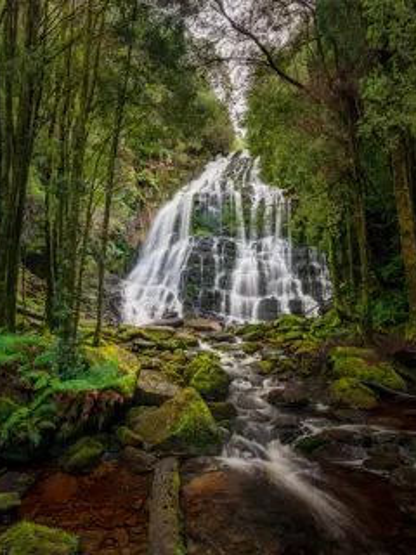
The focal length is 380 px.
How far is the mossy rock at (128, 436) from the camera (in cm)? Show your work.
Endpoints: (116, 428), (140, 447)
Physical size ≈ 39.8 cm
Apparent size = √((140 − 116)² + (447 − 428)²) = 31 px
Depth = focal length × physical size / apparent size = 380 × 39.8 / 31 = 487.9 cm
